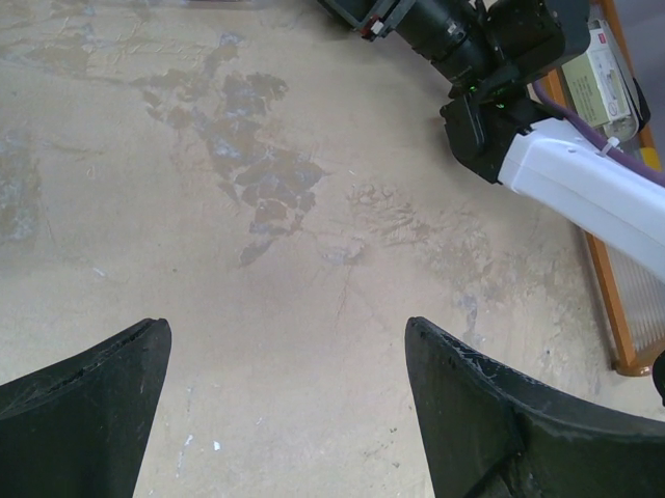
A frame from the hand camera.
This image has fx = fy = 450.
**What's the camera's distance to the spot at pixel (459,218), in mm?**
Around 481 mm.

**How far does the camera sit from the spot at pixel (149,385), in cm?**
12.5 cm.

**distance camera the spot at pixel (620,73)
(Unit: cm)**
Approximately 56.9 cm.

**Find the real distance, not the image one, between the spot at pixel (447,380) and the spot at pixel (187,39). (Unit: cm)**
My estimate is 36.4 cm.

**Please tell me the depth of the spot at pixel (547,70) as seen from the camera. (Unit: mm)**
It's roughly 369 mm from the lens.

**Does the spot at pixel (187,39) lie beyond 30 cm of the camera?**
Yes.

